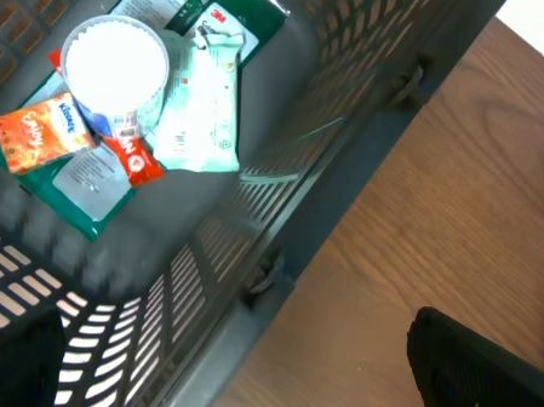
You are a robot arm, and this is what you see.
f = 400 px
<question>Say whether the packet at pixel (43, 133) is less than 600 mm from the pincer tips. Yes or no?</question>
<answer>Yes.</answer>
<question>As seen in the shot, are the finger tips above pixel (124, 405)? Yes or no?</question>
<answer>Yes.</answer>
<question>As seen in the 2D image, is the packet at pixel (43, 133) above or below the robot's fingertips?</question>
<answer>Above.</answer>
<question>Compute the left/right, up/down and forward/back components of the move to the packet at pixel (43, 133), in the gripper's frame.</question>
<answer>Left by 168 mm, down by 37 mm and forward by 262 mm.</answer>
